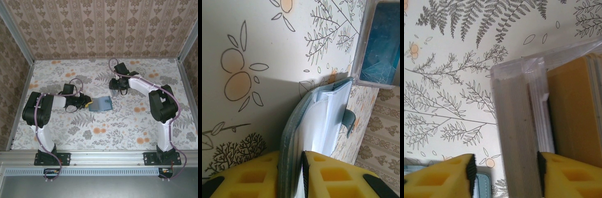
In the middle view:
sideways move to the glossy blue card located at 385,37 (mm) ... right 108
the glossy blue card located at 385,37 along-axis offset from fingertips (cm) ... 12.9
